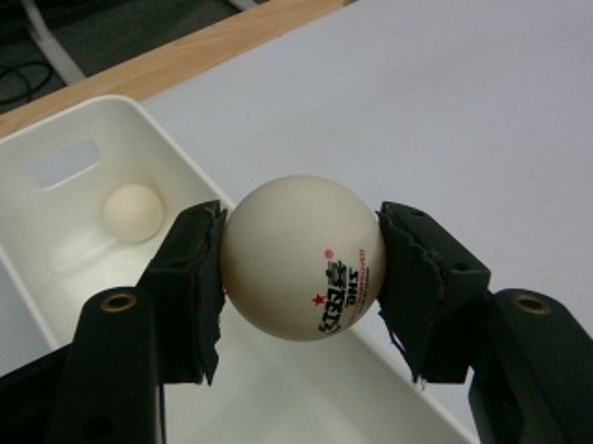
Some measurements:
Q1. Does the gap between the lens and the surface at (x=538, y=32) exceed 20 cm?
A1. Yep.

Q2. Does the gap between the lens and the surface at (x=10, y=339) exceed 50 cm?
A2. Nope.

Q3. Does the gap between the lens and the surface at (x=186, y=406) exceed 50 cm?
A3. Nope.

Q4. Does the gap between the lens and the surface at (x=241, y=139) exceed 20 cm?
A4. Yep.

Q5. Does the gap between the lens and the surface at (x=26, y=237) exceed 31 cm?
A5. Nope.

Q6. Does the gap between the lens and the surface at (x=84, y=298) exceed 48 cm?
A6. Nope.

